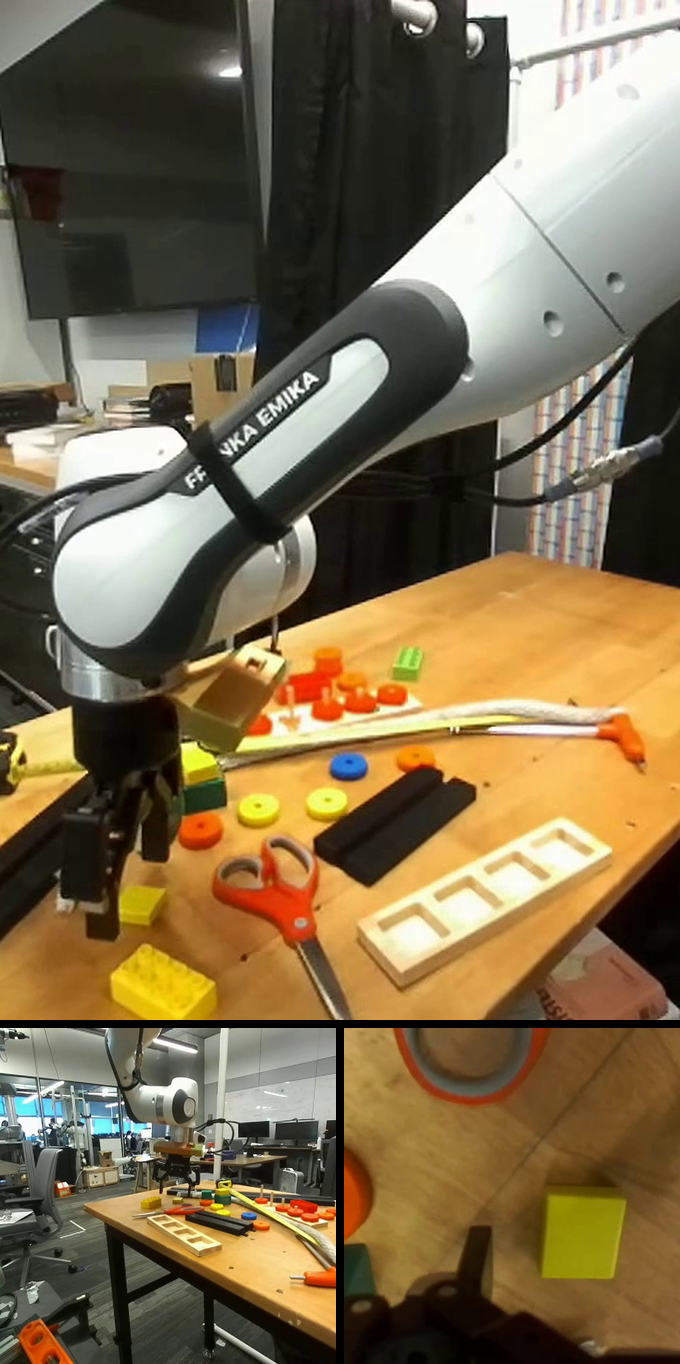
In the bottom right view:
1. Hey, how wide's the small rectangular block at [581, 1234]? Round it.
About 3 cm.
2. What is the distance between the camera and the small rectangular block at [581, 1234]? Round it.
About 17 cm.
